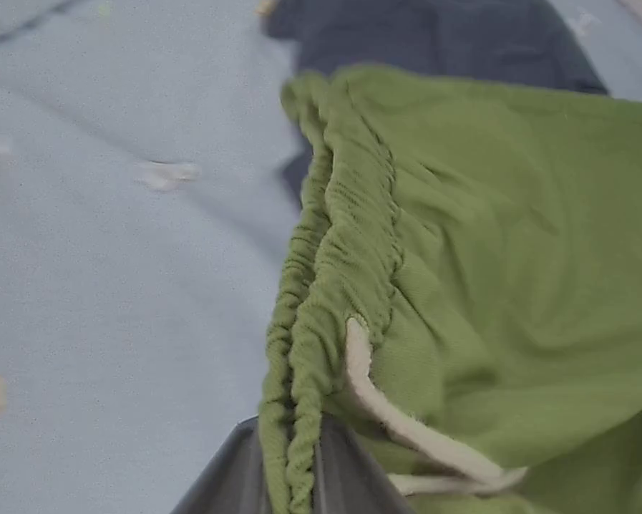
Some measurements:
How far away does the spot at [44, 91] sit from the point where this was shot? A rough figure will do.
Maybe 0.30 meters.

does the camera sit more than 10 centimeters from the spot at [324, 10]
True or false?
True.

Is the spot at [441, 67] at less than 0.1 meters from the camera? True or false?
False.

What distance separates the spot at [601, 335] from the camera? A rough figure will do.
Looks like 0.19 meters.

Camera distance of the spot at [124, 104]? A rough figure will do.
Estimated at 0.28 meters.

